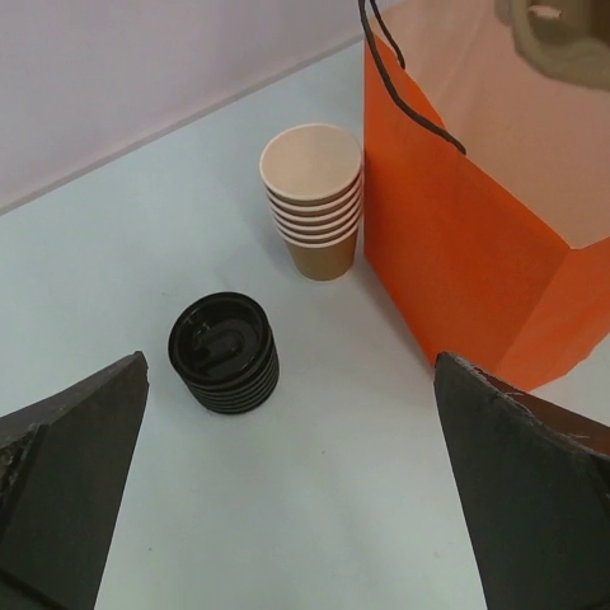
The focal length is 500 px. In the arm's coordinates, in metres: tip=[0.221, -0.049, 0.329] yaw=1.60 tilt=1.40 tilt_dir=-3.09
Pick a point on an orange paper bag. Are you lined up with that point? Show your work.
Orange paper bag: pixel (514, 248)
Spot straight below the gripper: (346, 511)
Offset right in the picture ~ 0.106 m
Offset up in the picture ~ 0.098 m
Picture right, in the arm's axes = (cos(yaw), sin(yaw)) = (cos(1.60), sin(1.60)) = (-0.029, 1.000)
Picture up, in the arm's axes = (-sin(yaw), cos(yaw)) = (-1.000, -0.029)
Move = offset right * picture right + offset up * picture up = 0.106 * (-0.029, 1.000) + 0.098 * (-1.000, -0.029) = (-0.101, 0.103) m
Goal = tip + move = (0.221, -0.049) + (-0.101, 0.103) = (0.120, 0.054) m
Length of the move = sqrt((-0.101)**2 + 0.103**2) = 0.144 m
Lined up (within 0.02 m)? 0.144 >= 0.02, so no
